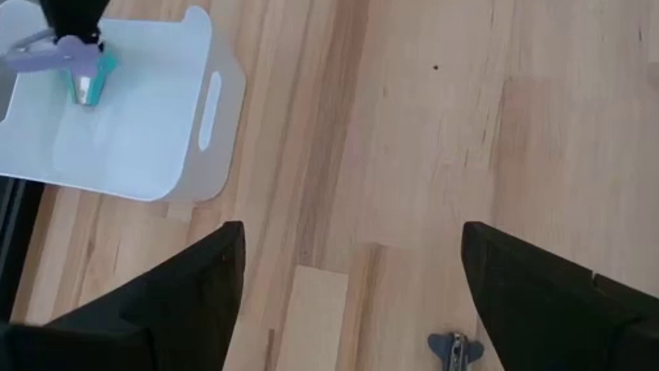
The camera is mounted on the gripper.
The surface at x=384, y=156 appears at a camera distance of 32cm.
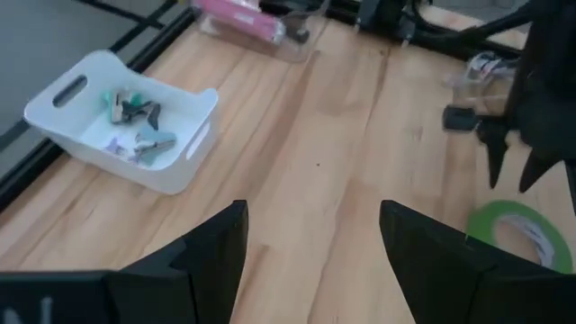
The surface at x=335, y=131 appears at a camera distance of 47cm.
